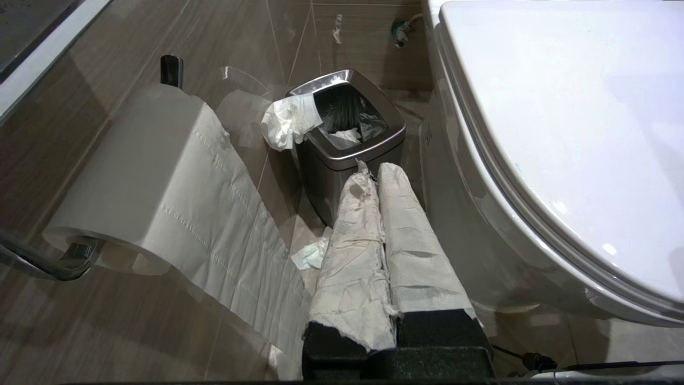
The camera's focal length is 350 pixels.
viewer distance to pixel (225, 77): 16.6 inches.
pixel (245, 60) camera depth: 19.0 inches.
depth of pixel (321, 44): 39.6 inches.
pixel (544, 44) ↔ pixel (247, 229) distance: 18.7 inches.
